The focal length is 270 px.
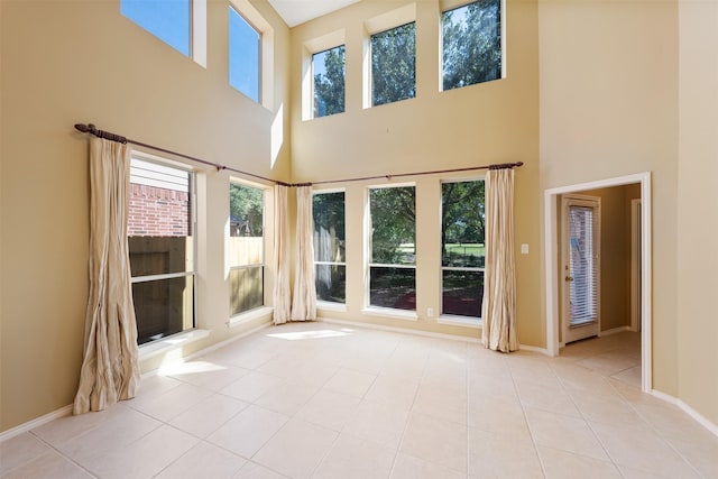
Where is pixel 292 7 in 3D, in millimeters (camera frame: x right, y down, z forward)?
(-1082, -3764, 4367)

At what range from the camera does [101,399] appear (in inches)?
88.3

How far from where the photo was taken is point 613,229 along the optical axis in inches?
160

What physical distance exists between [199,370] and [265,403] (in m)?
1.08

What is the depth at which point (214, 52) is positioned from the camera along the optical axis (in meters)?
3.45

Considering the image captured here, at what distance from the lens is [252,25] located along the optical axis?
431cm

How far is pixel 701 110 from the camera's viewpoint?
2.04m

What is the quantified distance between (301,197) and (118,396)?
10.7ft

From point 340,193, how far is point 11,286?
3.63m

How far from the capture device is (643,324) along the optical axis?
2463 mm

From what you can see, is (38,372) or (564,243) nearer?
(38,372)

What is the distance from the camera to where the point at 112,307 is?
7.68 ft

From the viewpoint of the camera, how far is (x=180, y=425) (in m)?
2.04

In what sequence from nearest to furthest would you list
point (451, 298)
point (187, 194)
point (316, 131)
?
point (187, 194) < point (451, 298) < point (316, 131)

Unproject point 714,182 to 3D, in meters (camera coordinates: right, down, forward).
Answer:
(2.57, -0.41, 1.95)

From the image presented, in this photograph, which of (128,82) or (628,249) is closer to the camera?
(128,82)

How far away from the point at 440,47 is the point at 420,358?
4314 millimetres

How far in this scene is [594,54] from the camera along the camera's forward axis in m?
2.81

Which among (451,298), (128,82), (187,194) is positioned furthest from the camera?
(451,298)

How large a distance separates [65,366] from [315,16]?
564 centimetres

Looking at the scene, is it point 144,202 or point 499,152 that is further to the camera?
point 499,152

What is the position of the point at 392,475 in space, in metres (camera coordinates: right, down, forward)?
(0.20, 1.39, 1.59)

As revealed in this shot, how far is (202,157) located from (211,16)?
1.81 meters
